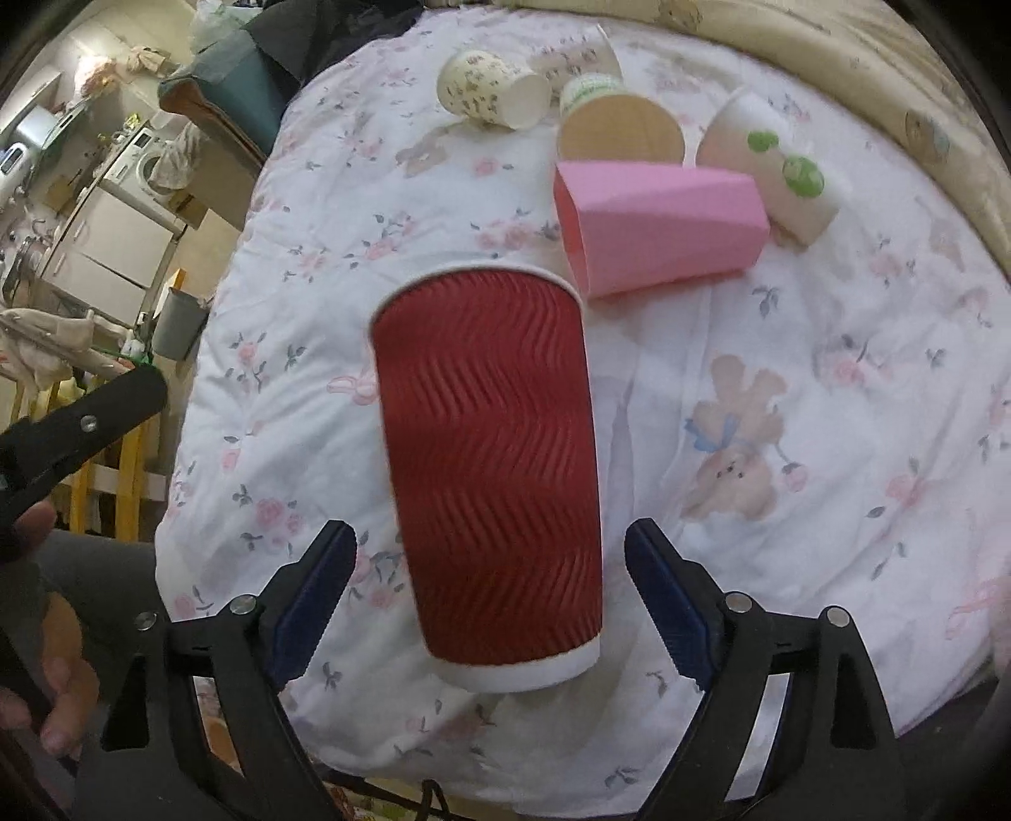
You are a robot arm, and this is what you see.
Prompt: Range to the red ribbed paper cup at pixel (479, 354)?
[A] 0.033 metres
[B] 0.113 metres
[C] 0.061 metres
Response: [B]

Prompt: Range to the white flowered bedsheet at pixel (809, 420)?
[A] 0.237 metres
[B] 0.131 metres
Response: [B]

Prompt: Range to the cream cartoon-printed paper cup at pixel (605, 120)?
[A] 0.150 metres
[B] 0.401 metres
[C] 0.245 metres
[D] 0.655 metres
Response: [A]

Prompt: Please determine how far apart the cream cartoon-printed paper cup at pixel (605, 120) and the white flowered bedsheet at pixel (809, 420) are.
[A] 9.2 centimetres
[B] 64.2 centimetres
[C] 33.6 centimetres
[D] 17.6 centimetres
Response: [D]

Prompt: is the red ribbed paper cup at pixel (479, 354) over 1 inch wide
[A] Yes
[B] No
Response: [A]

